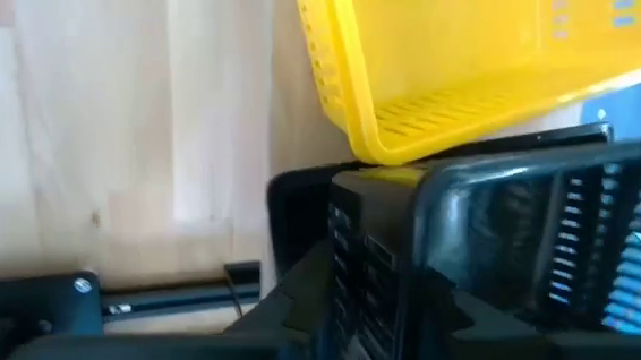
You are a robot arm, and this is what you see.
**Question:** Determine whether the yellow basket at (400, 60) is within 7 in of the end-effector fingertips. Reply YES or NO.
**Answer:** NO

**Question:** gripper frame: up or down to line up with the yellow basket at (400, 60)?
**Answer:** up

